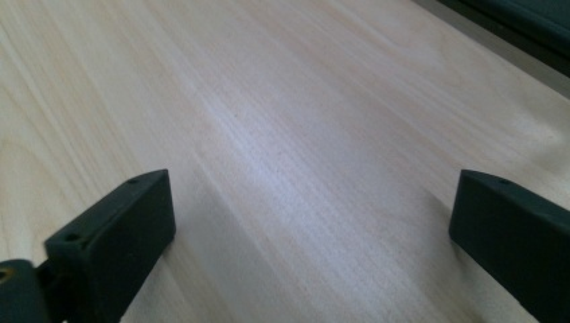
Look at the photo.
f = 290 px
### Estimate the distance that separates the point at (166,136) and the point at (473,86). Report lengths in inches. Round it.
Estimated: 5in.

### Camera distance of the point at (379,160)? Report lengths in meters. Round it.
Around 0.11m.

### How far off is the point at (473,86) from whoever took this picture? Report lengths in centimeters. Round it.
About 12cm from the camera.

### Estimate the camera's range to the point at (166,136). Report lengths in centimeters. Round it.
Approximately 11cm.

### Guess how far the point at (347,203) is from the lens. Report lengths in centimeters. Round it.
I'd say 10cm.

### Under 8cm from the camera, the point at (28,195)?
no

